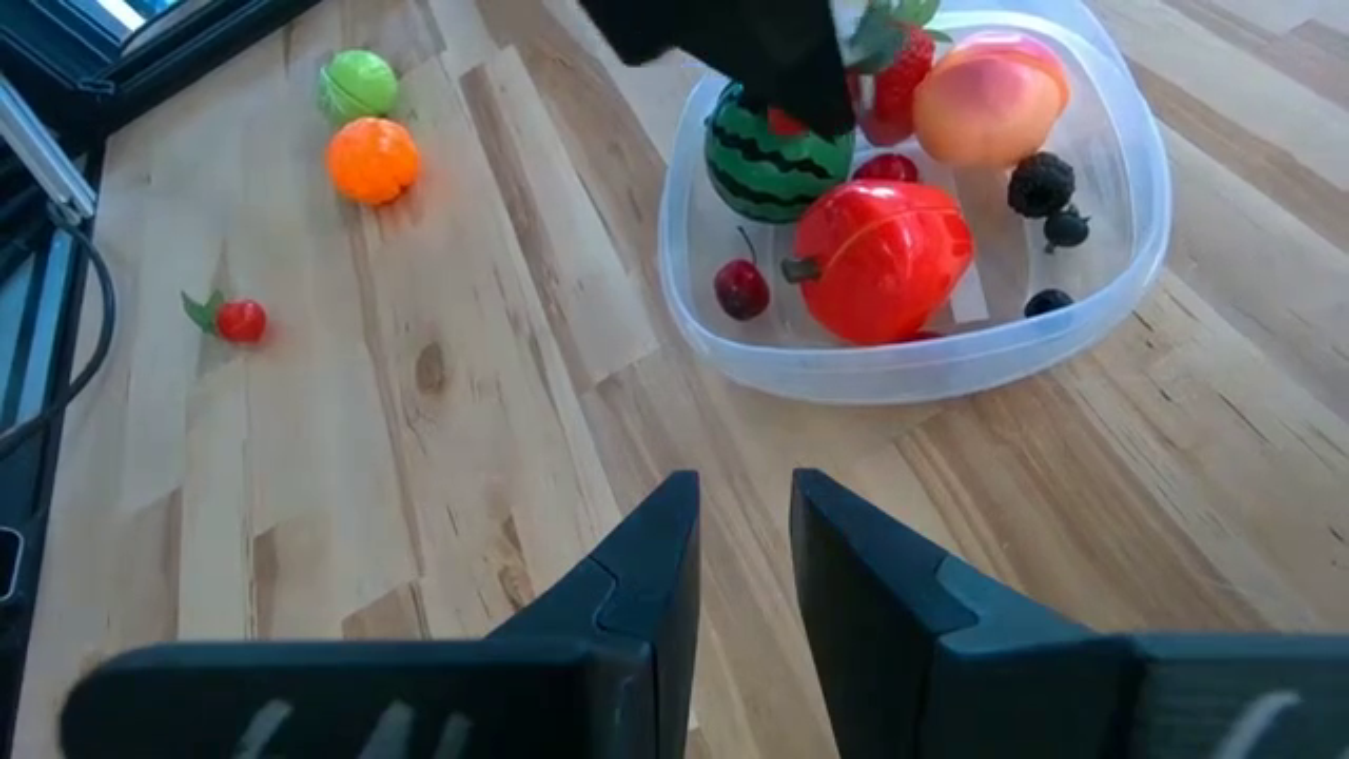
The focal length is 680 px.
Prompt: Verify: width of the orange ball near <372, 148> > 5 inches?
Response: no

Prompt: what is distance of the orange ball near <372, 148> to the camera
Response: 16.3 inches

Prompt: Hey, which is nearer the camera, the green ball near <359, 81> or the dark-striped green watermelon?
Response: the dark-striped green watermelon

